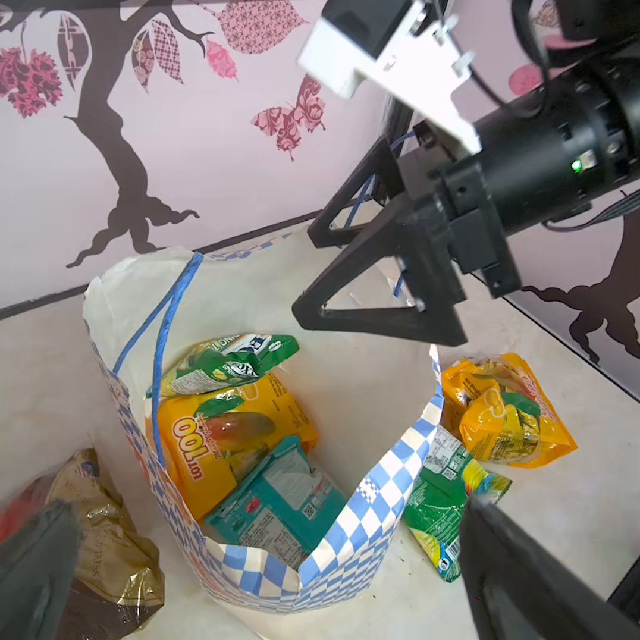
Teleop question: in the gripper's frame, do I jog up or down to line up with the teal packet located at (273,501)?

Down

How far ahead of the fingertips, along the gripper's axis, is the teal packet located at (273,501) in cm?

24.1 cm

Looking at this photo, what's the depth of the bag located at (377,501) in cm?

23.7 cm

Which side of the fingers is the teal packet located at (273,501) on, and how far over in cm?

Right by 1.4 cm

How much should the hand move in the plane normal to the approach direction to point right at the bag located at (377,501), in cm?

Right by 6.9 cm / down by 11.9 cm

